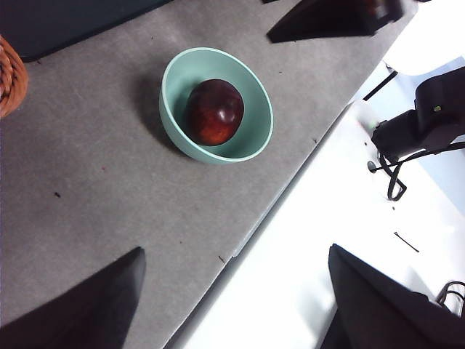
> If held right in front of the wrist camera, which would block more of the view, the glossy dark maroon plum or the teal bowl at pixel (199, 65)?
the teal bowl
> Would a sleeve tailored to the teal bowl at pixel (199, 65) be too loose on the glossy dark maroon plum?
yes
